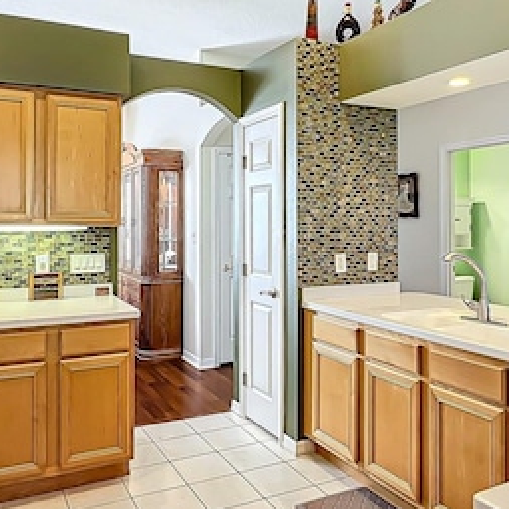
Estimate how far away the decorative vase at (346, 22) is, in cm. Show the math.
Edge pixels: (347, 1), (347, 40)
Actual size ≈ 24.0 cm
Size in the image = 40 − 1 = 39 px
Focal length ≈ 540 px
Depth = focal length × actual size / size in the image = 540 × 24.0 / 39 = 332.3 cm
